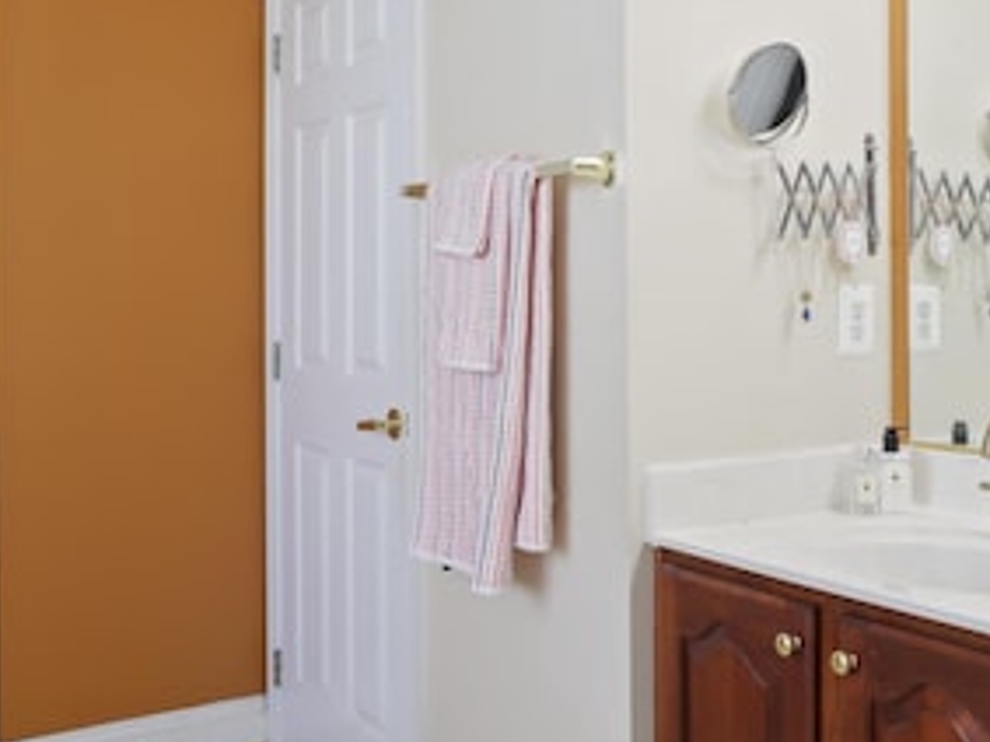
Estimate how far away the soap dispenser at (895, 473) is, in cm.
229.0
